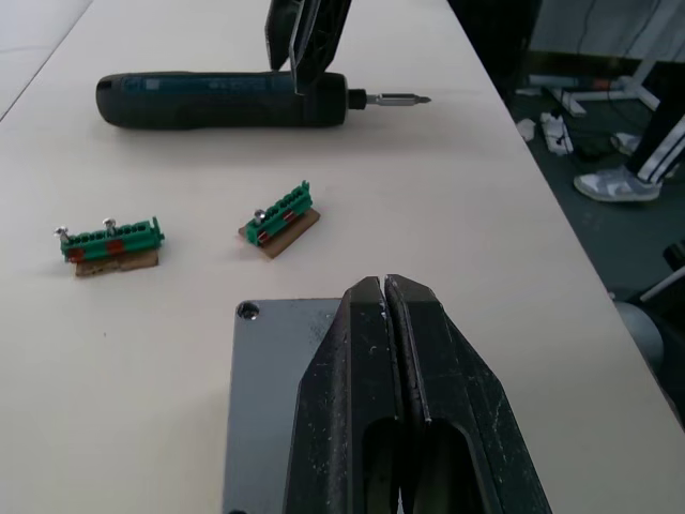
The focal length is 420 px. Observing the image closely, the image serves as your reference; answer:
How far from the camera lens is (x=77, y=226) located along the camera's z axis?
24.2 centimetres

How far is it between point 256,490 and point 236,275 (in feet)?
0.426

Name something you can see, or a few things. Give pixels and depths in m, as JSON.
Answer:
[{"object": "lid", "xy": [262, 397], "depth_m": 0.134}]

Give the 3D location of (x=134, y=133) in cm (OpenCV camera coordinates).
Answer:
(-15.0, -8.8, 30.1)

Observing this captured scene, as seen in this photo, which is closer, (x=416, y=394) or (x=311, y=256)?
(x=416, y=394)

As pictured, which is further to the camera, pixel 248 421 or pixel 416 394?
pixel 248 421

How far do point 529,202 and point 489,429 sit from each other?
26.3 centimetres

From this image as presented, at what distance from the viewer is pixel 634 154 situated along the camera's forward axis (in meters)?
1.278

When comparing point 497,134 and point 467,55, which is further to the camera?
point 467,55

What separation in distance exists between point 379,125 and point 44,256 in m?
0.239

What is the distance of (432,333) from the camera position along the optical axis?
0.229 ft

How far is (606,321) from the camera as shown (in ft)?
0.756

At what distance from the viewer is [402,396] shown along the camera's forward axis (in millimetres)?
63

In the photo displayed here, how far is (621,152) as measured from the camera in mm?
1437

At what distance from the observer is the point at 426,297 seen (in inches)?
3.09

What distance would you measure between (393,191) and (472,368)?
226 mm

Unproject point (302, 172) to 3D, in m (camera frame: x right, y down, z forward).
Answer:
(-0.028, -0.056, 0.286)

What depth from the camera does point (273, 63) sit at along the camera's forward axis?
1.036 feet
